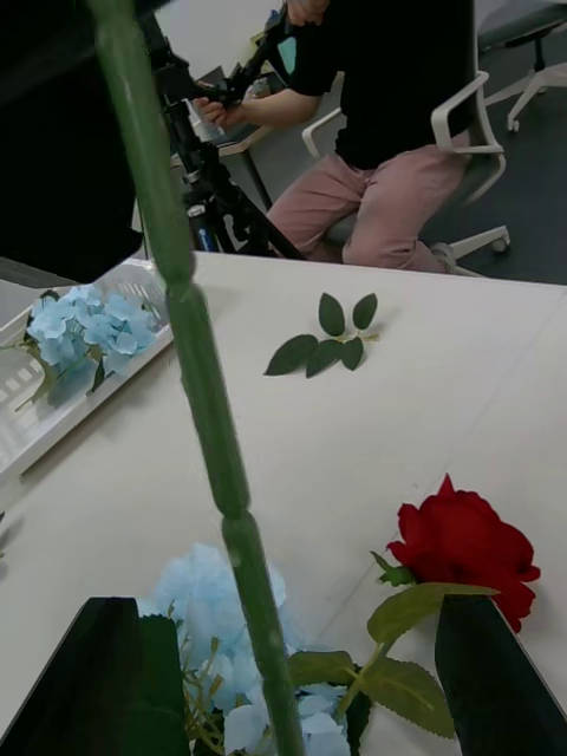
Going straight from the big leaf at 410,691 to the white slotted box at 20,373 covers 0.784m.
In real life, the dark green leaf at 295,352 is about 0.066m long.
